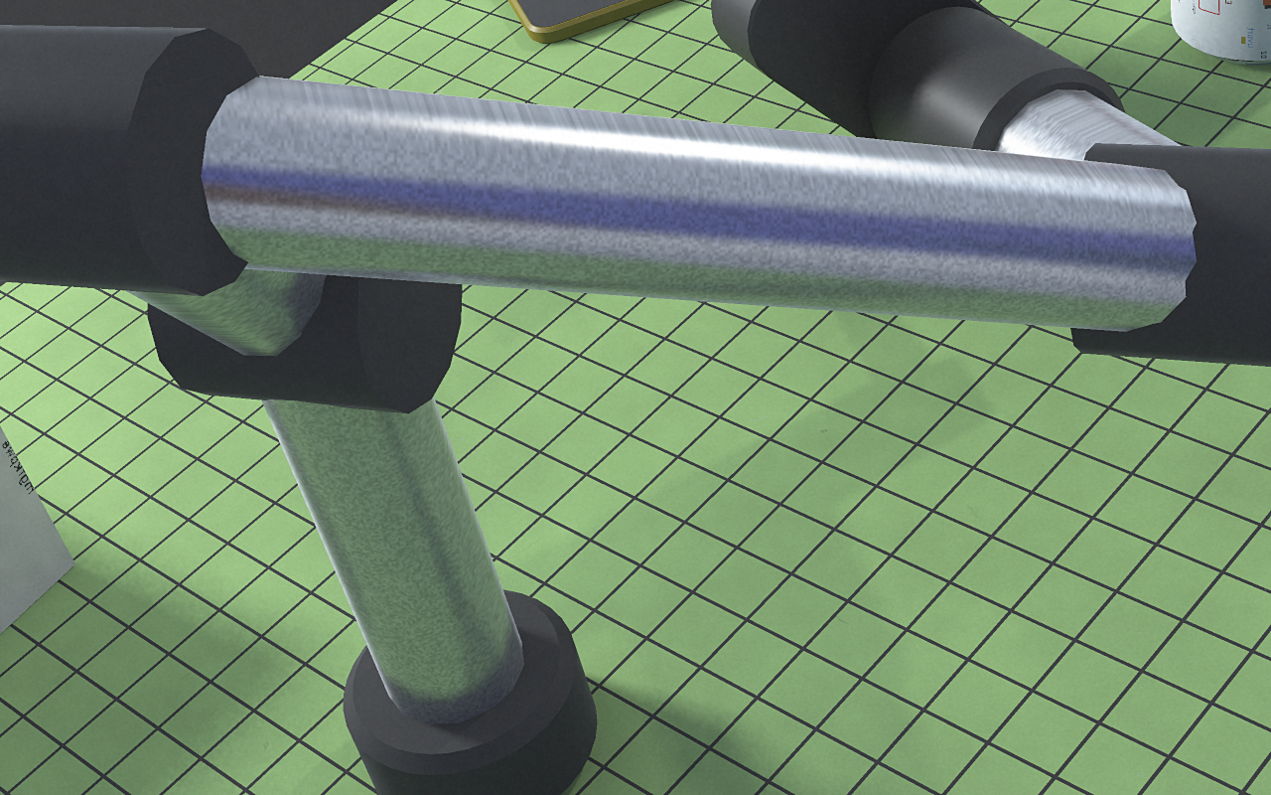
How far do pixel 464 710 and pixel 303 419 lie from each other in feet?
0.366

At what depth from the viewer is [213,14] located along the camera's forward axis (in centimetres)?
212.6

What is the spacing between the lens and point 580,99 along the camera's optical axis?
0.866 meters

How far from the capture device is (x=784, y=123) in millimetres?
823

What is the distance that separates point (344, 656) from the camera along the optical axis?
0.658m

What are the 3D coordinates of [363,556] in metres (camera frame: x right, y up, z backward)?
(-0.069, -0.041, -0.539)

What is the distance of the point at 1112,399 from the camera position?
67.3 cm

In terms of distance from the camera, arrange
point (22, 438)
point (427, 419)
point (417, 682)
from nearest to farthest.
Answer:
1. point (427, 419)
2. point (417, 682)
3. point (22, 438)

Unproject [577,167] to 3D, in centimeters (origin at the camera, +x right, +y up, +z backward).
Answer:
(-1.2, 4.8, -43.9)

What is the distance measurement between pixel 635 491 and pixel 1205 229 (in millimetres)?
247

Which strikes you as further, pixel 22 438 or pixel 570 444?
pixel 22 438

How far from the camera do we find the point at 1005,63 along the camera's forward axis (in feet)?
1.880

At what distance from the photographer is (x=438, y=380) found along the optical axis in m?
0.512

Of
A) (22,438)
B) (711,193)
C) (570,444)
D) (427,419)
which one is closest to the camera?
(711,193)

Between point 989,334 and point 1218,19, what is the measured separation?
16.7 cm

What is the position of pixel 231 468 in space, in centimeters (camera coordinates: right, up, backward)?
(-14.1, -2.5, -73.6)

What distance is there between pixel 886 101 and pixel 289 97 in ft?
0.765

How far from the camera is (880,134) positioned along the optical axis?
61.9 centimetres

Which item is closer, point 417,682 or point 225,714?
point 417,682

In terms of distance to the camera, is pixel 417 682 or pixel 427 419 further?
pixel 417 682

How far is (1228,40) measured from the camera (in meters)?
0.780

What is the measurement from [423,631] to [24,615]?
0.680 feet

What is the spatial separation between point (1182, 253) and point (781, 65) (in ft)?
0.515
